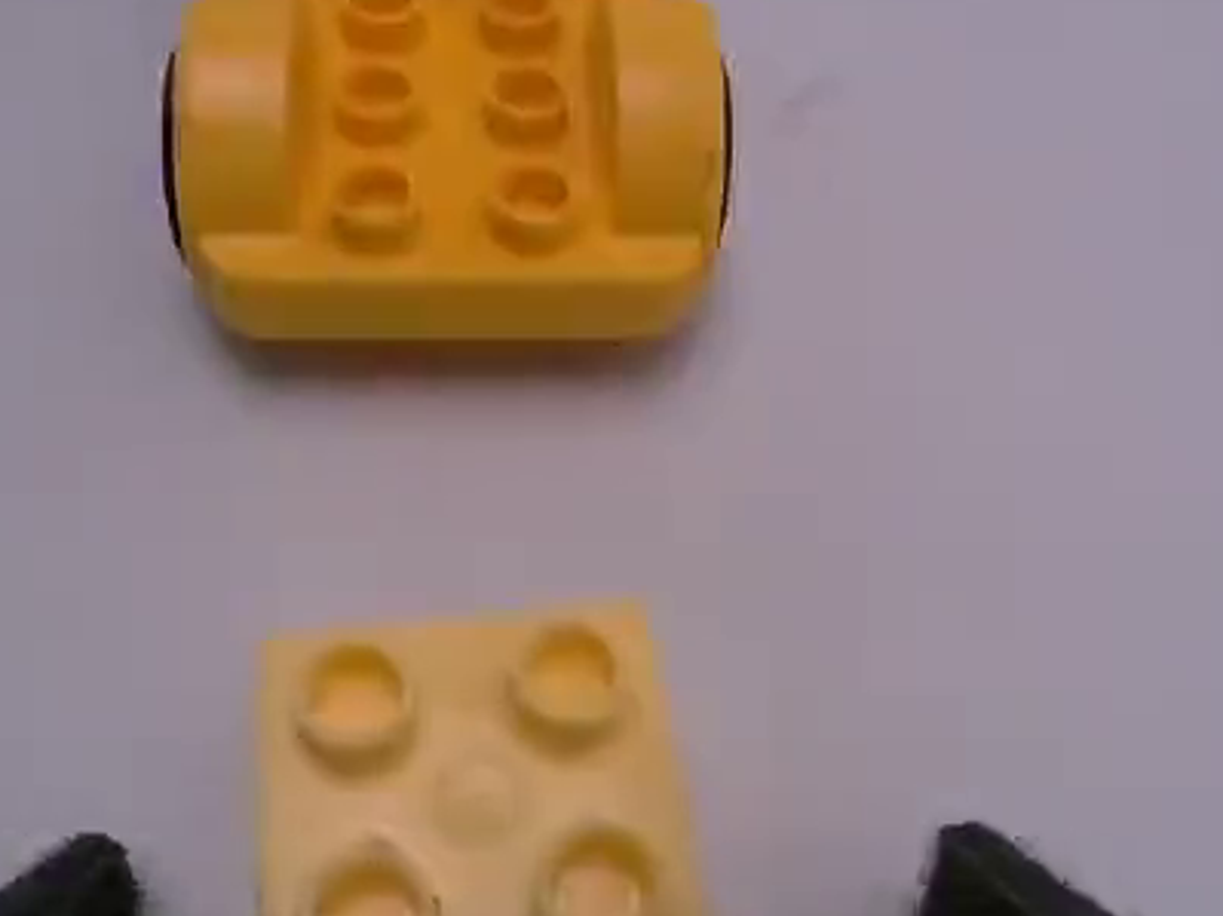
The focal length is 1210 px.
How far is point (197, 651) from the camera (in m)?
0.119
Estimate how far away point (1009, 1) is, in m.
0.188
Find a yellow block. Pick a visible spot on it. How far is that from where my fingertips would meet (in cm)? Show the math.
Where the fingertips would meet: pixel (536, 899), depth ~ 9.5 cm
Yellow block: pixel (406, 160), depth ~ 12.8 cm
Ahead = object depth - fingertip depth = 12.8 - 9.5 = 3.3 cm
Right of the fingertips ~ -1.4 cm
Down from the fingertips ~ -6.6 cm
Distance = sqrt(ahead**2 + right**2 + down**2) = sqrt(3.3**2 + (-1.4)**2 + (-6.6)**2) = 7.5 cm
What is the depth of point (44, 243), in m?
0.149
